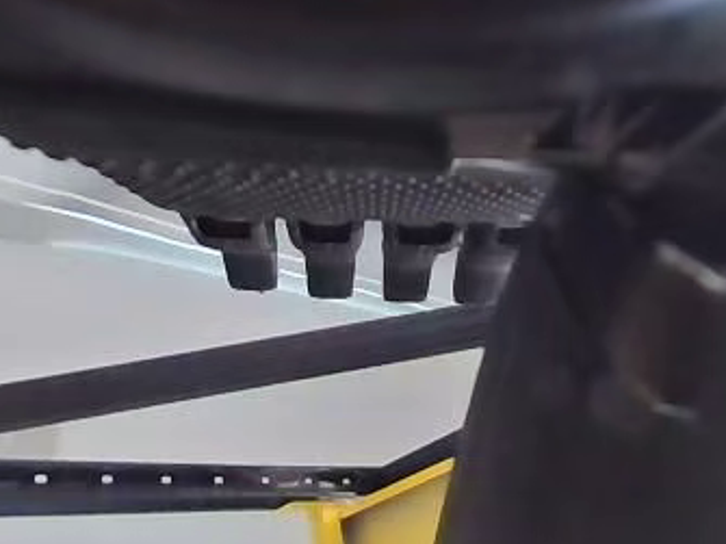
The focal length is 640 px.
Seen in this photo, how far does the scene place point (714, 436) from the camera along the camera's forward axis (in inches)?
1.77

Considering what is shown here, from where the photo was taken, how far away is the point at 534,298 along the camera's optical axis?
5.2 centimetres

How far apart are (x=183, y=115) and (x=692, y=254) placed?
0.041 metres

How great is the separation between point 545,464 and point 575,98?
0.094ft

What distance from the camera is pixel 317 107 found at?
0.054m

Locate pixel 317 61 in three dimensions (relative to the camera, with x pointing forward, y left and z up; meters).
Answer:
(0.051, 0.003, 0.015)

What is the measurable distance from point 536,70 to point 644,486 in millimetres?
32

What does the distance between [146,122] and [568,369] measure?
41 millimetres

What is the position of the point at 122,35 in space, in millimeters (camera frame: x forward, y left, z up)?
(50, 17, 17)

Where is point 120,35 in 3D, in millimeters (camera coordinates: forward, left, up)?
(50, 18, 17)

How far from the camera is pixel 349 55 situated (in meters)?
0.050

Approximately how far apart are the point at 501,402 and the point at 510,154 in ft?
0.069

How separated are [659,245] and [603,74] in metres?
0.013

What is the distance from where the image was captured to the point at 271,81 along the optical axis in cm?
5.2

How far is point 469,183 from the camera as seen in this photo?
0.065 metres

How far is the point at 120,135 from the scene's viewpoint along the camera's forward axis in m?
0.061

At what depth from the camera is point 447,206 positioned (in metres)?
0.077

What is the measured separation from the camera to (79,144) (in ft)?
0.205
